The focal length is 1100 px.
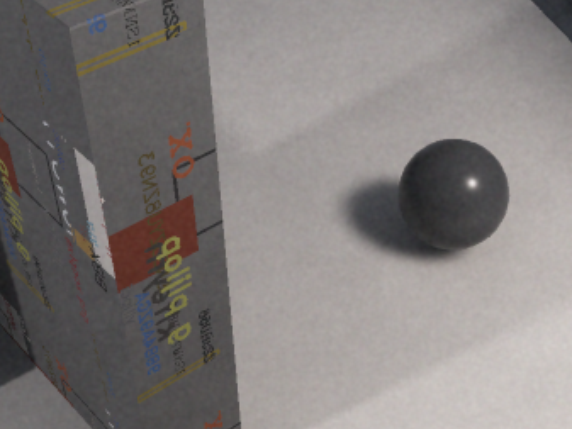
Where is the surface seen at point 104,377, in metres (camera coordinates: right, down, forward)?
(-0.088, 0.079, 0.538)

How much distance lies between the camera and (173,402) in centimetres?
53.0

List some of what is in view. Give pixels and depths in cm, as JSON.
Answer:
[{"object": "ball", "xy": [454, 194], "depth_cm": 65.6}]

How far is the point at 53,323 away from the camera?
567mm

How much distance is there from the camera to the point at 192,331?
20.14 inches

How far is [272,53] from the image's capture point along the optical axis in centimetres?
88.2

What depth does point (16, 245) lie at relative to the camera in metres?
0.557

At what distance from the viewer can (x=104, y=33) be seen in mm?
394

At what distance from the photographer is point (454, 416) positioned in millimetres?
600

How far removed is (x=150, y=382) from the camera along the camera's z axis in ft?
1.675
